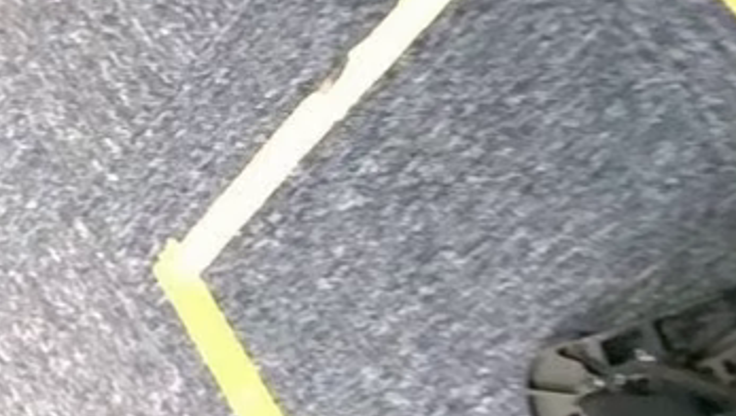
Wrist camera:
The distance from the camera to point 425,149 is 0.721 meters.
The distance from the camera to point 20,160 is 0.926 meters.
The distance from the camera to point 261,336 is 0.812 meters.
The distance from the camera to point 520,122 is 0.684 meters.
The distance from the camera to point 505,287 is 0.706 meters.
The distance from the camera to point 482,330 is 0.718 meters.
